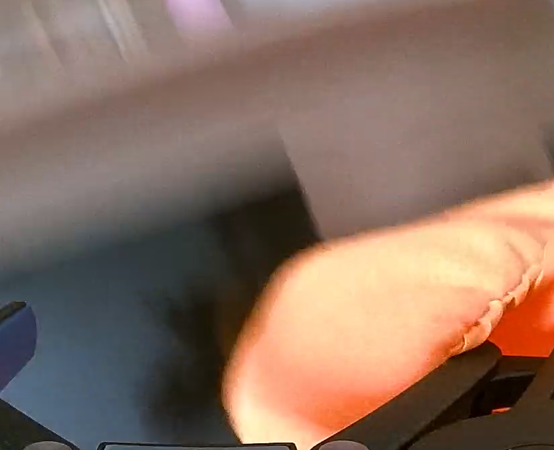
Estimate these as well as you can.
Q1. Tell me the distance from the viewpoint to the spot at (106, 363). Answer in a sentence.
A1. The camera is separated from the spot at (106, 363) by 14.0 in.

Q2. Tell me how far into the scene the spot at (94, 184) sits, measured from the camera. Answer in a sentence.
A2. The scene depth at the spot at (94, 184) is 18.7 in.

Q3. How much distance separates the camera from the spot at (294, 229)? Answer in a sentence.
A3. The estimated depth of the spot at (294, 229) from the camera is 15.3 in.

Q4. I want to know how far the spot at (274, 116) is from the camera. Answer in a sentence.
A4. The camera is separated from the spot at (274, 116) by 21.2 in.

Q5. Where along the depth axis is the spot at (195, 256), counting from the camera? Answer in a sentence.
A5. From the viewpoint of this photo, the spot at (195, 256) is 15.0 in away.

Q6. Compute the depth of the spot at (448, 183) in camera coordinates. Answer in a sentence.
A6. Relative to the camera, the spot at (448, 183) sits at a depth of 23.1 in.

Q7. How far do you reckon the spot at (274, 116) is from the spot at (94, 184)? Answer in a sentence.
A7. The spot at (274, 116) and the spot at (94, 184) sit about 8.1 in from each other.

